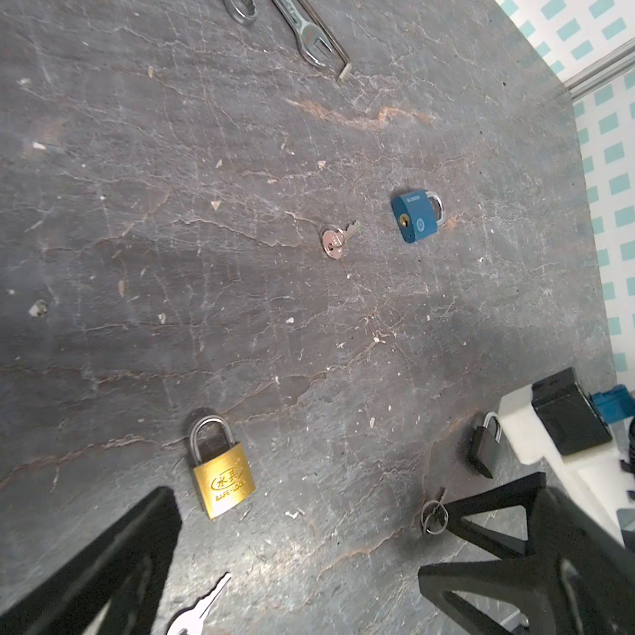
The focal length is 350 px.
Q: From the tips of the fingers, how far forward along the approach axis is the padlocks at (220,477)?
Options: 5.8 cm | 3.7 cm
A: 5.8 cm
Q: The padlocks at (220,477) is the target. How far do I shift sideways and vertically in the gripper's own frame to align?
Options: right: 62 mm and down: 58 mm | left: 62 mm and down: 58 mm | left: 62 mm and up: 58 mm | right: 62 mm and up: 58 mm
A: left: 62 mm and down: 58 mm
